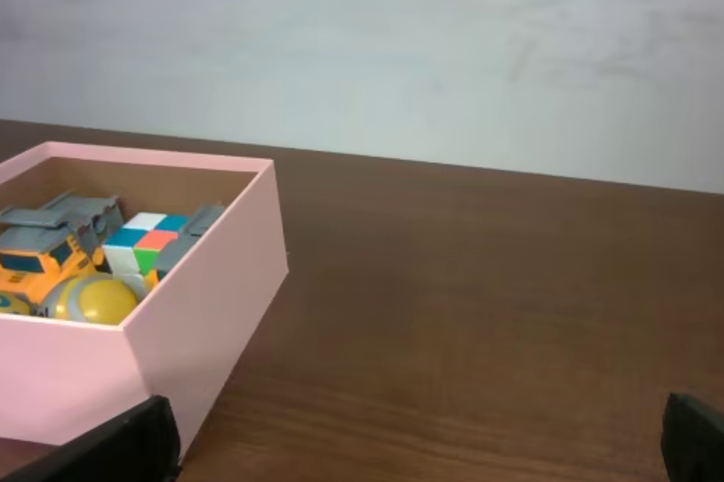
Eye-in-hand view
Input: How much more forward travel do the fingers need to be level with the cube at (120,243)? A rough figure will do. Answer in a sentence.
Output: The forward offset of the cube at (120,243) from the gripper's fingertips along the approach axis is 25 cm.
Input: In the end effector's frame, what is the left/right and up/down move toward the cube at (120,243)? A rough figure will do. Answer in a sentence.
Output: The in-plane displacement from the gripper axis to the cube at (120,243) amounts to 21 cm to the left and 7 cm down.
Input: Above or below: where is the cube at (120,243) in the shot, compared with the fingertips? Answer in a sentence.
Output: The cube at (120,243) appears above the fingertips in the shot.
